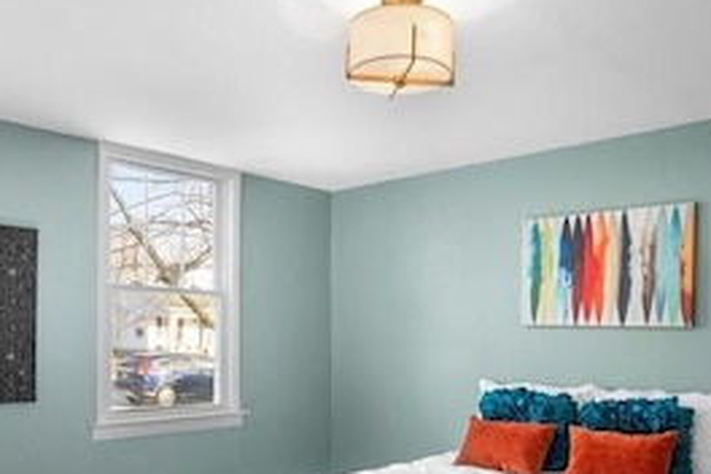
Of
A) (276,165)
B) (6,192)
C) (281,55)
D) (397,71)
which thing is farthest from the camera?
(276,165)

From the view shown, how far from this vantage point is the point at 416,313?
4.85 meters

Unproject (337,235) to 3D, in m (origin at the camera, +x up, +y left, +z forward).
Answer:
(-0.01, 0.14, 5.41)

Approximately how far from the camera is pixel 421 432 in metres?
4.73

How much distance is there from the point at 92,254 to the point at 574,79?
2.56 meters

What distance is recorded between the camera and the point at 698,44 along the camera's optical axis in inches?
114

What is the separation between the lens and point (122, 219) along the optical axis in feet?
14.1

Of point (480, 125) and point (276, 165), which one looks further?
point (276, 165)

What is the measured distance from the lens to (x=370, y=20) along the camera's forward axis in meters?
2.32

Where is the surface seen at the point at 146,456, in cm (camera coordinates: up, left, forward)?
(-127, 121, 416)

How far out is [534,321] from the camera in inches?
166

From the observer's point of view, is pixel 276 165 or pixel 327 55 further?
pixel 276 165

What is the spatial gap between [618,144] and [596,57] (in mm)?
1183

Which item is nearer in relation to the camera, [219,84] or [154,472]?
[219,84]

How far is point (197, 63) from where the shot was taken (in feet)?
9.94

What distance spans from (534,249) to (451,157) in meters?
0.73

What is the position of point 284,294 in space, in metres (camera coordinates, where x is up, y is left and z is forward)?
(-0.41, 0.50, 5.07)

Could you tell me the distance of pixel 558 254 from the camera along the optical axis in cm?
417

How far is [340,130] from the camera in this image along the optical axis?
3.96 metres

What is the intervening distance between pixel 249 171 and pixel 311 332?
1.20 meters

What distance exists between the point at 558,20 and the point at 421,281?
242cm

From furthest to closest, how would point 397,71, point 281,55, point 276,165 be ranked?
point 276,165, point 281,55, point 397,71

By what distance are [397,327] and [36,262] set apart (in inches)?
89.3
